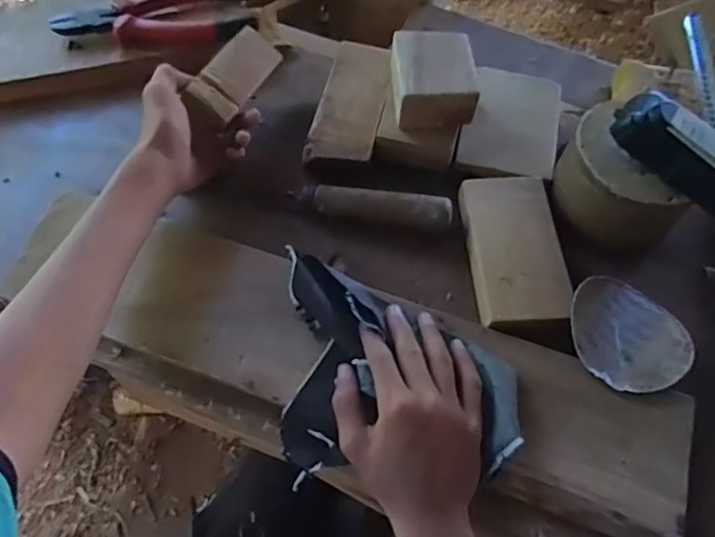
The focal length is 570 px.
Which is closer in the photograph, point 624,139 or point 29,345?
point 29,345

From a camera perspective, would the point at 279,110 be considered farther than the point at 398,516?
Yes

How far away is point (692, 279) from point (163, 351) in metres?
0.413

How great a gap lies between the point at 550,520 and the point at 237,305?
0.255m

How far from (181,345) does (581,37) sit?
6.149ft

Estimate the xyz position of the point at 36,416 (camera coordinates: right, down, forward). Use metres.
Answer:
(-0.178, 0.081, 0.311)

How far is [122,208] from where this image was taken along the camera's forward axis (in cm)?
38.4

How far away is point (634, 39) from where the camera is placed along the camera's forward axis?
1.768 metres

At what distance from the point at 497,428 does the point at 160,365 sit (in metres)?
0.236

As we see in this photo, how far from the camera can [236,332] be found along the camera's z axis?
1.346 ft

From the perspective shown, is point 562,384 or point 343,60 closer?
point 562,384

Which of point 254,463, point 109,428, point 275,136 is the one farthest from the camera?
point 109,428

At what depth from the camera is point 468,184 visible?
469 mm

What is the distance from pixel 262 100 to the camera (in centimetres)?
53.6

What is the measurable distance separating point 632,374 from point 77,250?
0.384m

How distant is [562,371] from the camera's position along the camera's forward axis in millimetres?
403

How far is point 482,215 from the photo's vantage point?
45.1 centimetres

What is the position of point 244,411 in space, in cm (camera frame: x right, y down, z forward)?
(-8.0, 9.9, 39.9)

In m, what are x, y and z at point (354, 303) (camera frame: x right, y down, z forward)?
(-0.003, 0.024, 0.399)

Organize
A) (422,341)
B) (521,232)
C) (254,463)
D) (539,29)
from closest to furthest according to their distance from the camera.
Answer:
(422,341) → (521,232) → (254,463) → (539,29)

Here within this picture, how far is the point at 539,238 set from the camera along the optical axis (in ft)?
1.470

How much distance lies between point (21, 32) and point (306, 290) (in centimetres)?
41.8

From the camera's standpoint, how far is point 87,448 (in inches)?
43.08
